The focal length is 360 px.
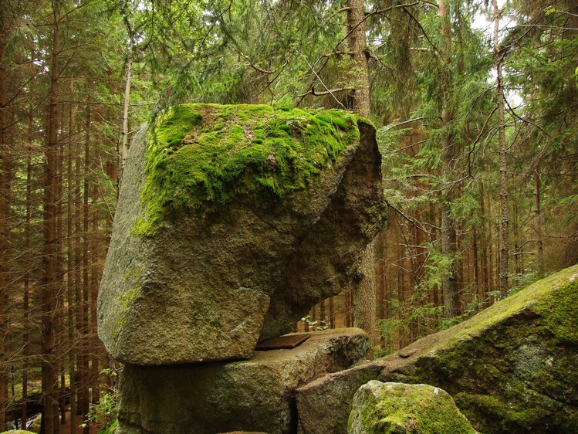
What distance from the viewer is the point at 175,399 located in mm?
3675

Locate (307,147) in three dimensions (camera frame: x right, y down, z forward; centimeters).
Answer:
(20, -76, 394)

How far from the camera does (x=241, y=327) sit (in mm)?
3694

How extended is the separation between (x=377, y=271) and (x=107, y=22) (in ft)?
45.1

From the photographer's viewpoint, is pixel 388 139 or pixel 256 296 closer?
pixel 256 296

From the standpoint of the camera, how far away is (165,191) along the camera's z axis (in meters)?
3.45

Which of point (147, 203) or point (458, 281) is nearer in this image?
point (147, 203)

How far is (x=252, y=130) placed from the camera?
13.1ft

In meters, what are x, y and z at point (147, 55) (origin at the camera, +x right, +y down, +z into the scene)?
(-1.78, -2.02, 4.47)

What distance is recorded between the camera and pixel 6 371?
7475 millimetres

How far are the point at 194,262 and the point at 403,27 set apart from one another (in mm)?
6778

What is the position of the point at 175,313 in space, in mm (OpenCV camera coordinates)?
(-1081, 915, 3407)

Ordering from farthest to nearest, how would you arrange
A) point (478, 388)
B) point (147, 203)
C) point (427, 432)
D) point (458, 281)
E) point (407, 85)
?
point (458, 281) → point (407, 85) → point (147, 203) → point (478, 388) → point (427, 432)

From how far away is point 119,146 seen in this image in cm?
1210

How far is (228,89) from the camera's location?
651cm

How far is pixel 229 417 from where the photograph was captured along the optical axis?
3.55 meters

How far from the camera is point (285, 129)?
4.00 m

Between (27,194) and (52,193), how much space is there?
1.16 meters

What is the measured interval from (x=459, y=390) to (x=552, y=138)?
607 cm

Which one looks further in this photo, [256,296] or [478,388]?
[256,296]

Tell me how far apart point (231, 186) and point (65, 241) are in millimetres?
8431

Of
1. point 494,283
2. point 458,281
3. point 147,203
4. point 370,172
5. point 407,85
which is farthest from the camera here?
point 494,283

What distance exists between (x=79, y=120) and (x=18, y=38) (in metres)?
4.73
